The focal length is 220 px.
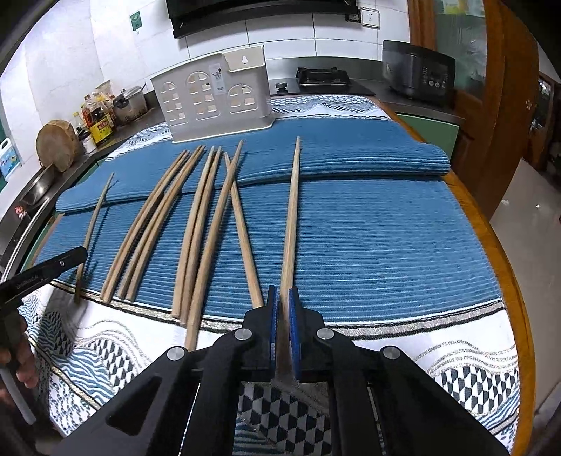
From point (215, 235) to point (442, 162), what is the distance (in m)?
0.25

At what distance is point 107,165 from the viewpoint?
37.3cm

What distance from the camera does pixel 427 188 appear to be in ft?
0.63

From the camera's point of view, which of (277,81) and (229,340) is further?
(277,81)

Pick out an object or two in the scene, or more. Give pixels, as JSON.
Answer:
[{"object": "patterned white-and-blue tablecloth", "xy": [455, 350]}]

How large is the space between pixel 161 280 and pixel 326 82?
2.803 feet

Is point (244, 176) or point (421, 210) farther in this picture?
point (244, 176)

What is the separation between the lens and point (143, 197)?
238 mm

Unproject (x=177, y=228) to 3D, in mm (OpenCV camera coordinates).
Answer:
(-100, -11, 196)

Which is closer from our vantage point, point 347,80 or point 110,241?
point 110,241

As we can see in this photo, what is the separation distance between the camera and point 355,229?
0.17m

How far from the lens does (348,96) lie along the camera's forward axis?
41.7 centimetres

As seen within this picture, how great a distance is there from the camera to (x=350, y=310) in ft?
0.41

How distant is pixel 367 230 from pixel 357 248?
2.2cm

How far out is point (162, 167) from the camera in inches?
11.08

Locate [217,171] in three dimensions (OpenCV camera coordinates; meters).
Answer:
(-0.073, -0.079, 0.240)

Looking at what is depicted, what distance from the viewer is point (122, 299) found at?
0.15 metres

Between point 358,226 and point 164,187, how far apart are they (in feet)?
0.73
